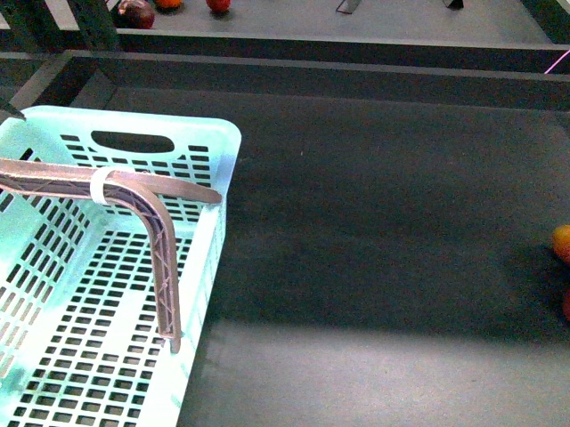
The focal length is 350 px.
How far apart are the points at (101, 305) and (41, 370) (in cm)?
9.8
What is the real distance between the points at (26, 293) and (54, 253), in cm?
6.2
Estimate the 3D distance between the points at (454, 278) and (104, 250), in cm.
53.6
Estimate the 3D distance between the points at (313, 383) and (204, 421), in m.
0.141
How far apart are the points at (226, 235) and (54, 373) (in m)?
0.274
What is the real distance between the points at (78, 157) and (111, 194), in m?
0.336
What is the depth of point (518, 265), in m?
0.523
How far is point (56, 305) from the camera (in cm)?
47.9
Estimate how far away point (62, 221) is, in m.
0.500
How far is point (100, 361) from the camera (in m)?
0.444
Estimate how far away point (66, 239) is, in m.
0.510
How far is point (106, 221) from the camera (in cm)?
56.4
